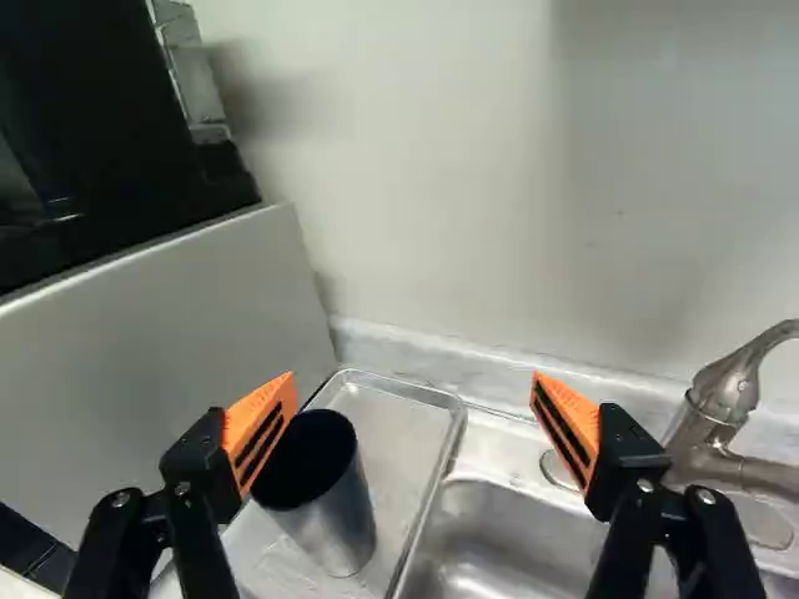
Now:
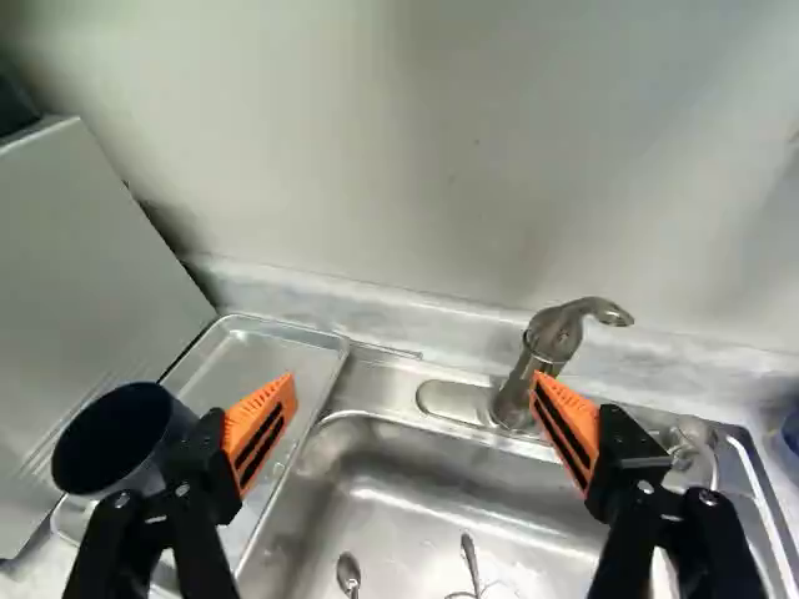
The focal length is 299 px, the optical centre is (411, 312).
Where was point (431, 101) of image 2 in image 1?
[579, 187]
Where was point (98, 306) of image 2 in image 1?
[272, 347]
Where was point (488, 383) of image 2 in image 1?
hidden
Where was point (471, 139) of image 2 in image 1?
[613, 214]
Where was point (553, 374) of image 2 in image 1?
[725, 442]
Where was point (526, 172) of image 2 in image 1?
[666, 241]
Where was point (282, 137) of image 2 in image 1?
[437, 219]
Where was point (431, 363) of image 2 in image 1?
hidden
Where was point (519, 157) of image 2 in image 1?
[661, 228]
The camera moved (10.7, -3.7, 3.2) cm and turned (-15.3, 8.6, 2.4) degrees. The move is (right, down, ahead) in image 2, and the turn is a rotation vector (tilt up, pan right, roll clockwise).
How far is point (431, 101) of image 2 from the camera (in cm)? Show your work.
In image 1: (579, 187)
Lens distortion: small
With the camera's turn undone = (579, 187) rotated by (15.3, -8.6, -2.4) degrees = (538, 86)
Shift in x = 538 − 431 = 107 px
Pixels from centre = 538 − 411 = 127 px
Depth = (focal length × move right − pixels from centre × move ahead) ÷ shift = (299 × 10.7 − 127 × 3.2) ÷ 107 = (3199.3 − 406.4) ÷ 107 = 2792.9 ÷ 107 = 26.1 cm
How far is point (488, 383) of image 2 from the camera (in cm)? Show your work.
In image 1: hidden, so can't triangulate
Estimated depth ≈ 43.4 cm
